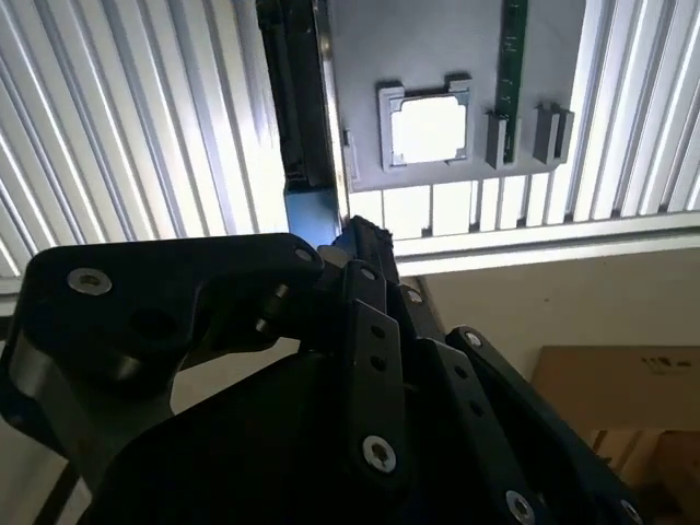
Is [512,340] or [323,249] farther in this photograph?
[512,340]

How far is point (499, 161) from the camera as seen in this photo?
0.295 meters

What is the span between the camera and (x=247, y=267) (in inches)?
3.82

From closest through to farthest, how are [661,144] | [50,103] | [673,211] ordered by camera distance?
[50,103], [661,144], [673,211]

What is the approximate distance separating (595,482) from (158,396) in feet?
0.270

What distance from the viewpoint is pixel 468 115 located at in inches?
11.53

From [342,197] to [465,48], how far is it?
0.171 metres

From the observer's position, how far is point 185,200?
33.2 centimetres

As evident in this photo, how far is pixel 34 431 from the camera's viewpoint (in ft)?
0.242

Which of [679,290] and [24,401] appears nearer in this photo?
[24,401]

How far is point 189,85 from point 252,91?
0.042m

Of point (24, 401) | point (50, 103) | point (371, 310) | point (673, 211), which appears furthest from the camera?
point (673, 211)

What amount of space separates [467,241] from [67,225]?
32.2 centimetres

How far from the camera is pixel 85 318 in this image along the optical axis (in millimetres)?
68

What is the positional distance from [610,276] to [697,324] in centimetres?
40.3

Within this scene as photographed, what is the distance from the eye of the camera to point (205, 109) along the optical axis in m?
0.298

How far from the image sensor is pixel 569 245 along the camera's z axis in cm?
36.8

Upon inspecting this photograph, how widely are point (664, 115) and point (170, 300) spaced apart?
37.5 centimetres

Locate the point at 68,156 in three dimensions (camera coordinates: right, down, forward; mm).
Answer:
(-203, -75, 311)

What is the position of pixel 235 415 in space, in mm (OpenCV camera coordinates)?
(-18, 25, 70)

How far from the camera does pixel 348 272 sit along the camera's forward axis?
0.118 m

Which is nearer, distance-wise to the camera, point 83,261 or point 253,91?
point 83,261

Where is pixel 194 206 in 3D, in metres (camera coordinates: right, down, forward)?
(-0.119, -0.042, 0.335)
